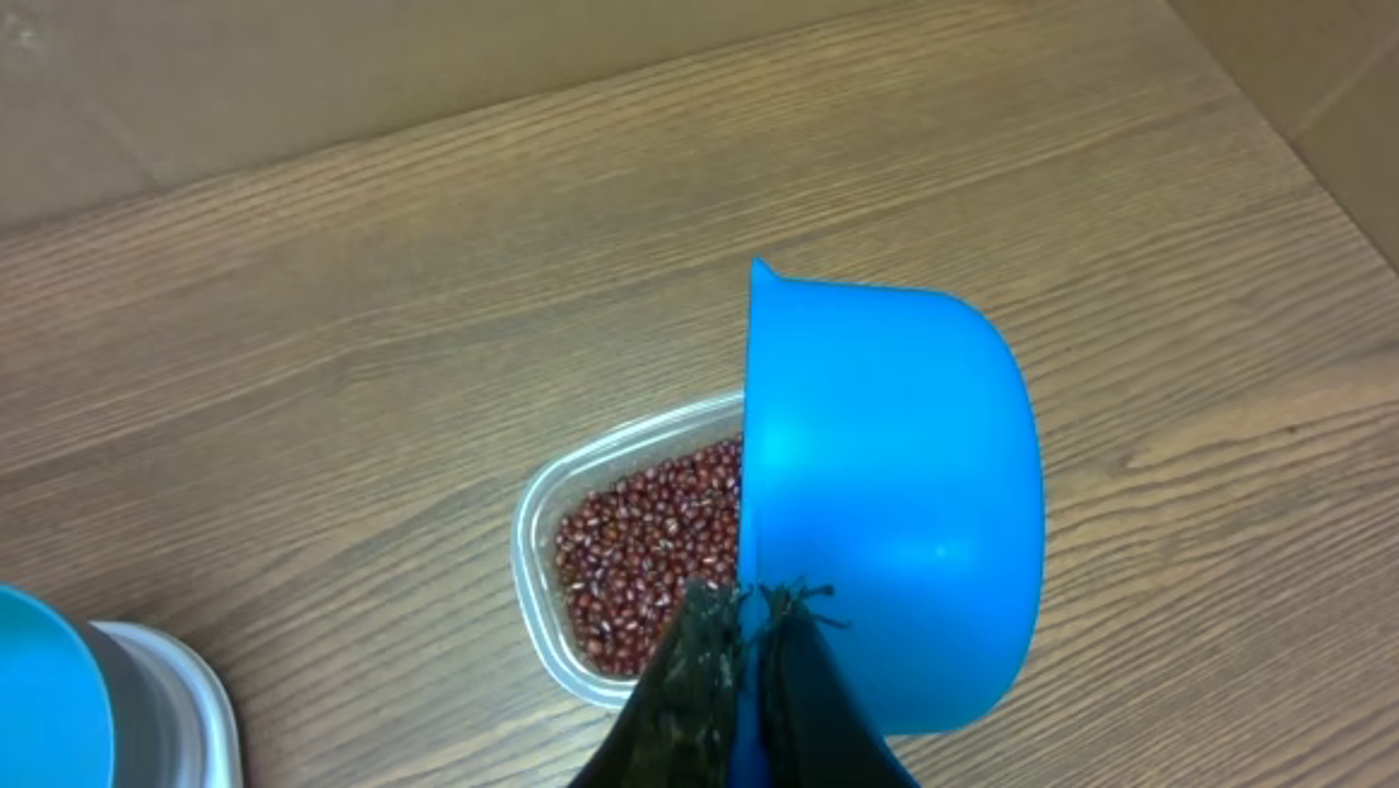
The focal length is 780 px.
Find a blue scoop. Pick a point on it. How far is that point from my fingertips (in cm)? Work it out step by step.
Where the fingertips would meet: at (762, 637), depth: about 9.5 cm
Blue scoop: at (892, 437), depth: about 9.6 cm
Forward = object depth - fingertip depth = 9.6 - 9.5 = 0.1 cm
Right of the fingertips: about 1.6 cm
Down from the fingertips: about -2.4 cm
Straight-line distance = sqrt(forward^2 + right^2 + down^2) = sqrt(0.1^2 + 1.6^2 + (-2.4)^2) = 2.9 cm
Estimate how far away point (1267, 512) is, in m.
0.44
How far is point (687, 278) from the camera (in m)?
0.48
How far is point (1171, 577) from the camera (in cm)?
42.3
